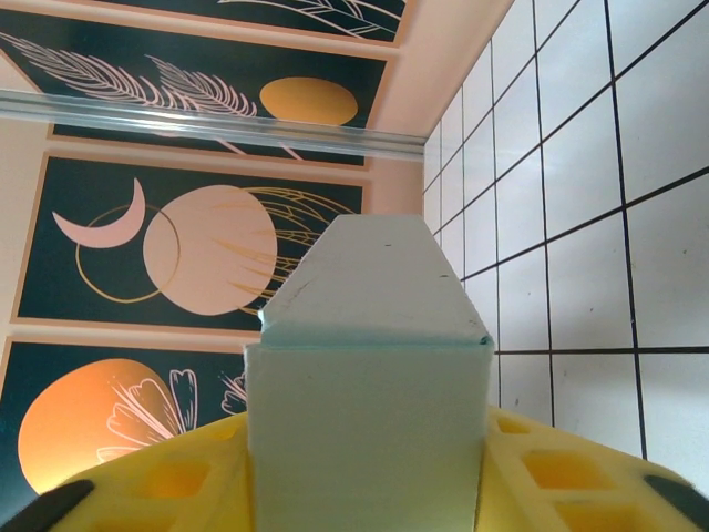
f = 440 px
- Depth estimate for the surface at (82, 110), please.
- roughly 83.4cm
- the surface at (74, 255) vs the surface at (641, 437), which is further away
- the surface at (74, 255)
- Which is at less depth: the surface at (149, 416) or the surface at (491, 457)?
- the surface at (491, 457)
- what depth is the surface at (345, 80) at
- roughly 73.2cm
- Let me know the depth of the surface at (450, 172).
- roughly 68.7cm
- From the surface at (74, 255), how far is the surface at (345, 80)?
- roughly 58.9cm
